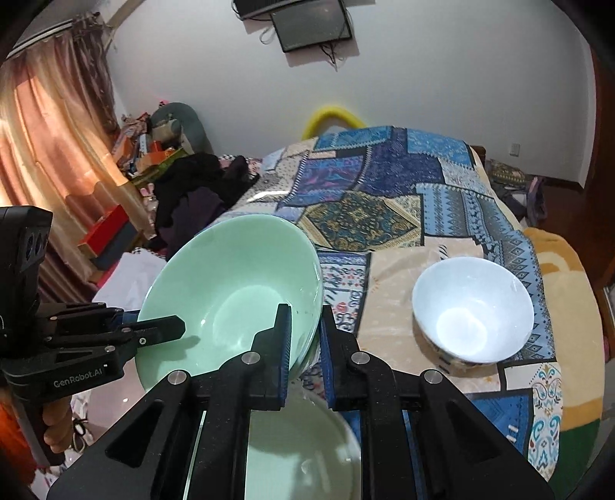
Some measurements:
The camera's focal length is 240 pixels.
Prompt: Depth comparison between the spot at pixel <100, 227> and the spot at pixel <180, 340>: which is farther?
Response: the spot at pixel <100, 227>

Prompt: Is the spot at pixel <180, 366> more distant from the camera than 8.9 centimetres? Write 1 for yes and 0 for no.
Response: 1

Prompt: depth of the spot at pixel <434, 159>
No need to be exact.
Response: around 49 centimetres

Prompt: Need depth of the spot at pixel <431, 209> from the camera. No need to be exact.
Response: around 40 centimetres

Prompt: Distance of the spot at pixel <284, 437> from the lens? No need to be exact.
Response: around 17 centimetres

